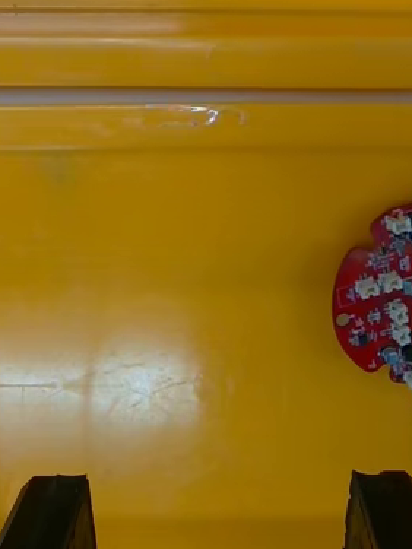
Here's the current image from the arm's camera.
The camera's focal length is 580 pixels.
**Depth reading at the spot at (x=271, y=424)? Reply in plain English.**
Close to 31 cm.

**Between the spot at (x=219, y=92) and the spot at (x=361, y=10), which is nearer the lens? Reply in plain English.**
It looks like the spot at (x=219, y=92) is nearer.

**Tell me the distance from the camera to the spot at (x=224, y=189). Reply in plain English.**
Roughly 25 cm.

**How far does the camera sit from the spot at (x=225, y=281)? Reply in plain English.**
I'd estimate 27 cm.

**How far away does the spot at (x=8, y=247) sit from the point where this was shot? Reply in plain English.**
The spot at (x=8, y=247) sits about 26 cm away.

